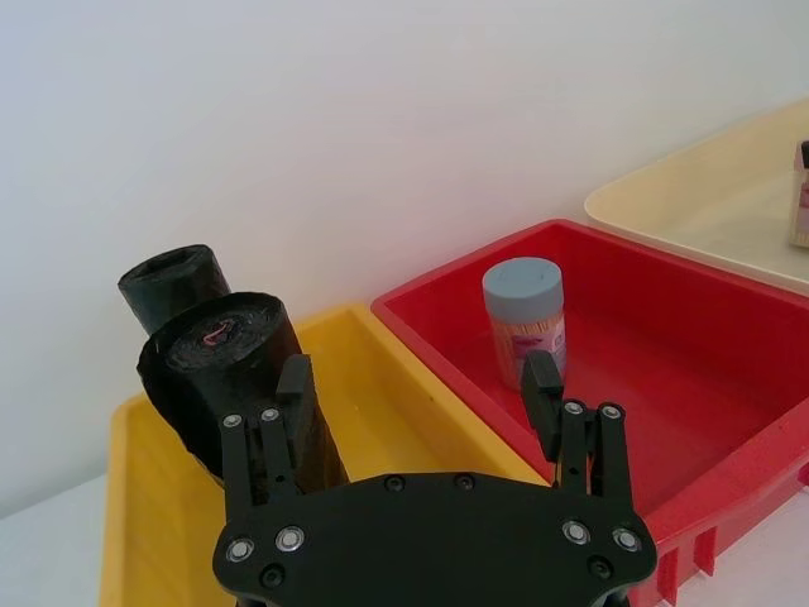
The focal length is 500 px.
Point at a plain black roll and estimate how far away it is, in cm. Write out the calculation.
Pixel: (183, 277)
Edge pixels: (130, 307), (216, 261)
Size in pixels = √((216 - 130)² + (307 - 261)²) = 98 px
Actual size ≈ 4.7 cm
Depth = focal length × actual size / size in pixels = 500 × 4.7 / 98 = 24.0 cm
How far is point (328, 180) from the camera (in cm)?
37.0
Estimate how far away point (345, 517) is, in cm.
11.0
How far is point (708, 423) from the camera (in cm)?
29.0
